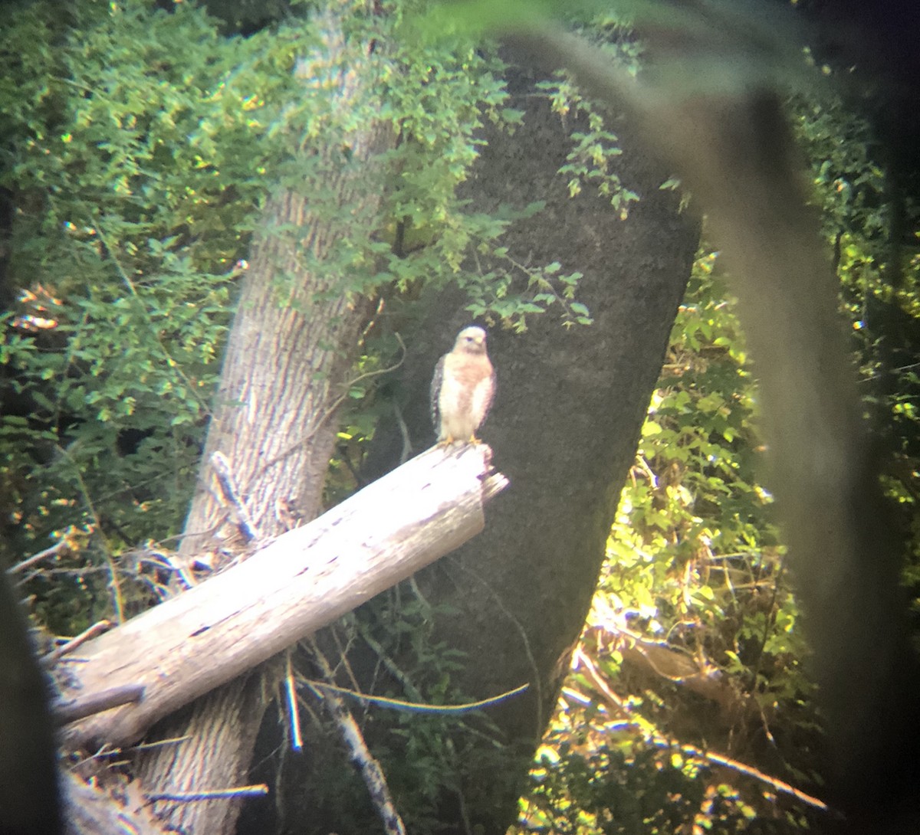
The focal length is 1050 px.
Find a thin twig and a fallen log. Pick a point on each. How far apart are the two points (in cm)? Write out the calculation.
Thin twig: pixel (101, 536), depth ≈ 365.2 cm
Fallen log: pixel (280, 592), depth ≈ 332.9 cm
Offset across the image ≈ 69.4 cm
Depth offset = 365.2 − 332.9 = 32.3 cm
Total distance = √(offset across the image² + depth offset²) = √(69.4² + 32.3²) = 76.5 cm
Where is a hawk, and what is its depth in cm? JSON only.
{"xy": [463, 388], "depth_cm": 370.3}
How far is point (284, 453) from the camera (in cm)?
367.4
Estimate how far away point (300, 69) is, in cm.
319.6
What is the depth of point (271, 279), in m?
3.59
